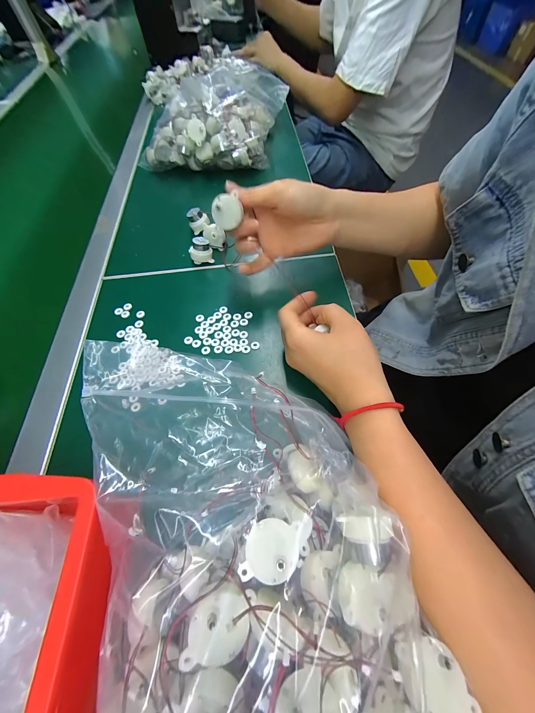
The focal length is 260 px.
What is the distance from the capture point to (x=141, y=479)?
0.532 feet

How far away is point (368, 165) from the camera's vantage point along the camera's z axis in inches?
30.40

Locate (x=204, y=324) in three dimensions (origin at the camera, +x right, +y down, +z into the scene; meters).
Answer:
(-0.081, -0.042, 0.336)

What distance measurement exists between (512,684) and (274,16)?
1.301 meters

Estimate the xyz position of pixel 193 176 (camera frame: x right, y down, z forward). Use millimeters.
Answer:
(-145, -354, 513)

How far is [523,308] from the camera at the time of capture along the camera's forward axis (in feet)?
0.611

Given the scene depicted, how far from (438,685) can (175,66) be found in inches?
46.01

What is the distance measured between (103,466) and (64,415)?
0.186m

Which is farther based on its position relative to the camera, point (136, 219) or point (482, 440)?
point (136, 219)

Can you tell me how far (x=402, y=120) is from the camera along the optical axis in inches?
28.02

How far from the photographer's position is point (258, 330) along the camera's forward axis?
1.080 feet

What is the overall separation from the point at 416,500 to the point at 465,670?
83 mm

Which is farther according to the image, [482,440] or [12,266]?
[12,266]

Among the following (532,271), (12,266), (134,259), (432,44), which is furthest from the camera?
(12,266)

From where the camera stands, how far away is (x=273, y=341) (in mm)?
321

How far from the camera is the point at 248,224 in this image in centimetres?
28.7

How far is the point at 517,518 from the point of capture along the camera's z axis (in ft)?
0.658

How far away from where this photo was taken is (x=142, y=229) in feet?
1.464

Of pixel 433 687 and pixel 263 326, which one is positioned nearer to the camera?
pixel 433 687

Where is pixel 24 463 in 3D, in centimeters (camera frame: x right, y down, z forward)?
(-25.1, 11.1, 27.0)

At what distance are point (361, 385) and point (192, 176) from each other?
0.531 meters

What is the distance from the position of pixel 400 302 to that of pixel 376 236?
108 mm

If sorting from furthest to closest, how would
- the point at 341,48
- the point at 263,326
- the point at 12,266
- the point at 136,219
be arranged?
the point at 12,266 → the point at 341,48 → the point at 136,219 → the point at 263,326
